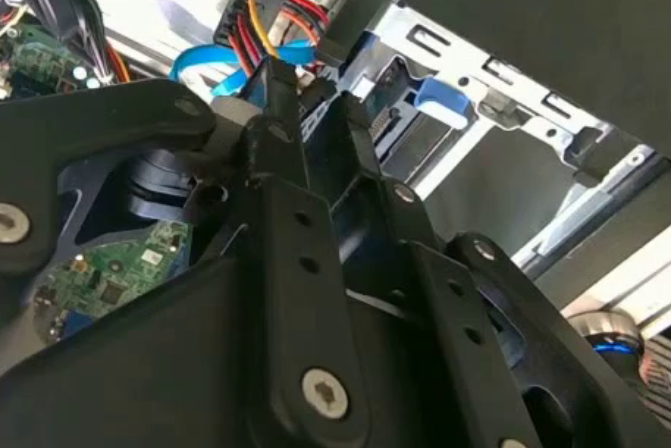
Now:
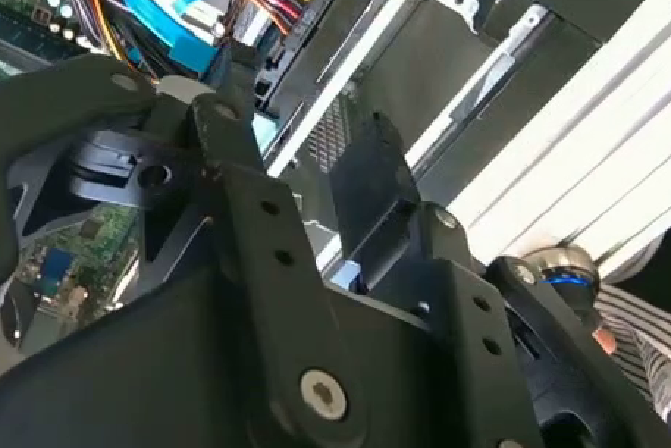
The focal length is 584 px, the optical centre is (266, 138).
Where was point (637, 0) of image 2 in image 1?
out of view
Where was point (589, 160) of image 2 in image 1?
hidden
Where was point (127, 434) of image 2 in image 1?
on the gripper
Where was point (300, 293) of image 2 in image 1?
on the gripper
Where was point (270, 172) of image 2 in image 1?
hidden
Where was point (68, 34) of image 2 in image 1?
hidden
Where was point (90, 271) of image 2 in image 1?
hidden
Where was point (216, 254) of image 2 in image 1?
on the gripper
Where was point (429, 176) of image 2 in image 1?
hidden
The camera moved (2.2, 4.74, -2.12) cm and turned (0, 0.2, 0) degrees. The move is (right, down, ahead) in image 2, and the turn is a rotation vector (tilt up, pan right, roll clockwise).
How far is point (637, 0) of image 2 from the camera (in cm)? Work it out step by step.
In image 1: out of view, so can't triangulate
Depth by eye ~ 18.8 cm
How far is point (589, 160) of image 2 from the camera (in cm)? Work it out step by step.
In image 1: hidden, so can't triangulate
Depth by eye ~ 43.1 cm
